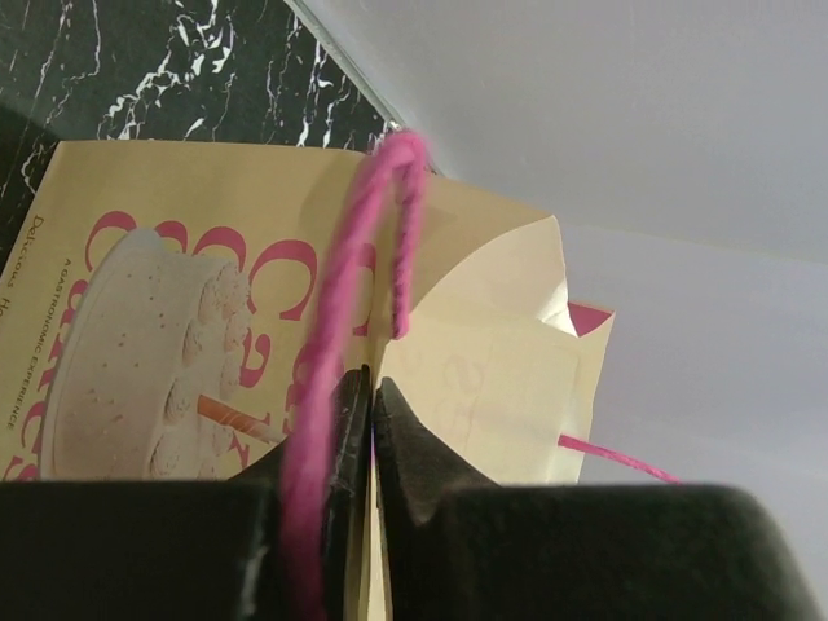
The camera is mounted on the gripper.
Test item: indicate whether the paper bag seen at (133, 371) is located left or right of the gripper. left
